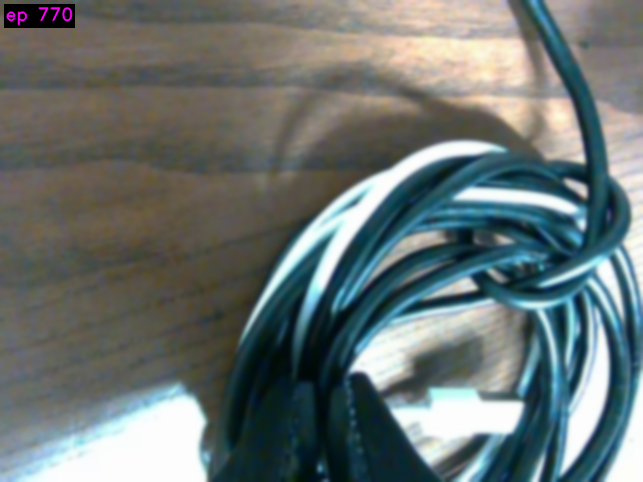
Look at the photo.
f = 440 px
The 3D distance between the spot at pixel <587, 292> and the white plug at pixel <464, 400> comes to 1.8 inches.
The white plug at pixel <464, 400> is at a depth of 4.8 inches.
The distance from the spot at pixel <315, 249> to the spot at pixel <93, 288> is 1.8 inches.
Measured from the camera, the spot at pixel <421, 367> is 4.9 inches away.
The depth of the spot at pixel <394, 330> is 4.7 inches.
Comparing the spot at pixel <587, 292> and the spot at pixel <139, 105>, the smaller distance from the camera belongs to the spot at pixel <139, 105>.
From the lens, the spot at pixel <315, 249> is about 3.8 inches away.
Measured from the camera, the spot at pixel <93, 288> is 3.4 inches away.
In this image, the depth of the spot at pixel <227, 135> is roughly 3.5 inches.
